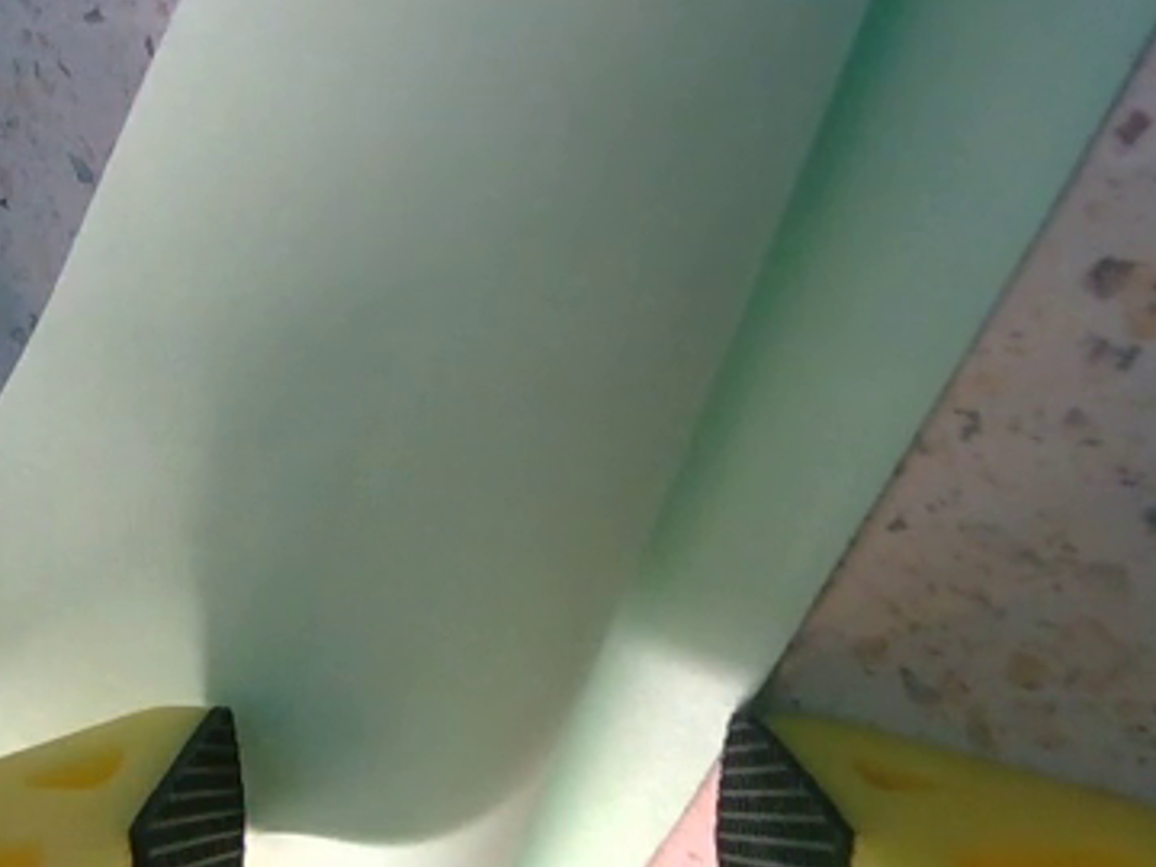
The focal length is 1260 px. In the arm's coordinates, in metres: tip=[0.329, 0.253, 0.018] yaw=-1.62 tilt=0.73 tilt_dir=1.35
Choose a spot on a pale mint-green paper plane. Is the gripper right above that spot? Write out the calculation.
Pale mint-green paper plane: pixel (460, 402)
Going straight down, the gripper lands at: (539, 729)
Offset right in the image ≈ -0.003 m
Offset up in the image ≈ 0.028 m
Image right, in the arm's axes = (cos(yaw), sin(yaw)) = (cos(-1.62), sin(-1.62)) = (-0.049, -0.999)
Image up, in the arm's axes = (-sin(yaw), cos(yaw)) = (0.999, -0.049)
Move = offset right × image right + offset up × image up = -0.003 × (-0.049, -0.999) + 0.028 × (0.999, -0.049) = (0.028, 0.002) m
New position = tip + move = (0.329, 0.253) + (0.028, 0.002) = (0.357, 0.255) m
Length of the move = √(0.028² + 0.002²) = 0.028 m
Lined up (within 0.02 m)? 0.028 ≥ 0.02, so no
